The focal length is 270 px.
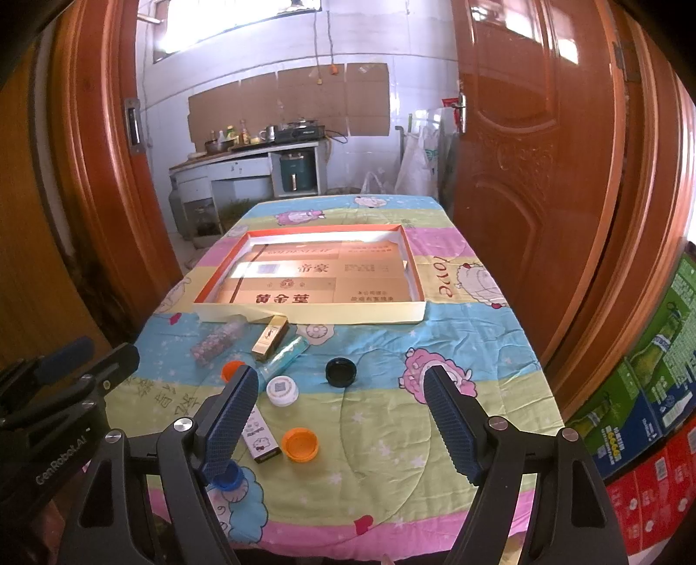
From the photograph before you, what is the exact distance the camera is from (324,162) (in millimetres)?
1816

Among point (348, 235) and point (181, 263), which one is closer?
point (348, 235)

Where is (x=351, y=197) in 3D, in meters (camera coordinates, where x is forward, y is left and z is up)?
(0.735, -0.024, 0.286)

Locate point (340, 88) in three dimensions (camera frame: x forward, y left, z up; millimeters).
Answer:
(1670, 23, 1668)

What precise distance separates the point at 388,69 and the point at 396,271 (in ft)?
6.99

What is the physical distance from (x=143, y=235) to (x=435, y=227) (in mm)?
565

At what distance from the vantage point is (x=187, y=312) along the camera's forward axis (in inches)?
13.94

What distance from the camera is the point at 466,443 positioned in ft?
0.22

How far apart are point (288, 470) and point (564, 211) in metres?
0.68

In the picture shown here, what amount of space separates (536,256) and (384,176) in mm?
1184

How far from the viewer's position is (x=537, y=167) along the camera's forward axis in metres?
0.49

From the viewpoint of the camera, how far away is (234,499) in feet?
0.53

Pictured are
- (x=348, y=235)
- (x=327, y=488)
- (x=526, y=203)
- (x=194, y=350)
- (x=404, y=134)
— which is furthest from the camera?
(x=404, y=134)

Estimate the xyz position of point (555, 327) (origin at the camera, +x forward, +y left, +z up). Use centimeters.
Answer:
(49.2, -50.7, -7.1)

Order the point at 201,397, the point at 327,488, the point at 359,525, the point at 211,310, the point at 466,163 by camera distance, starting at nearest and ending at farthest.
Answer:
the point at 359,525
the point at 327,488
the point at 201,397
the point at 211,310
the point at 466,163

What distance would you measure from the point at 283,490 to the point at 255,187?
223.2 cm

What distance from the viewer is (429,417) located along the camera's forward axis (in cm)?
21.8

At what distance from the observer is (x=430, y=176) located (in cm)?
141.1

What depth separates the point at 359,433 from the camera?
0.21 meters

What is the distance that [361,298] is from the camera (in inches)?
14.01

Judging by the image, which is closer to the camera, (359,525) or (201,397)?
(359,525)

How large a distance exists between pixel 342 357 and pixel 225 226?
6.724 ft

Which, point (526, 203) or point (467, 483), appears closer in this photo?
point (467, 483)
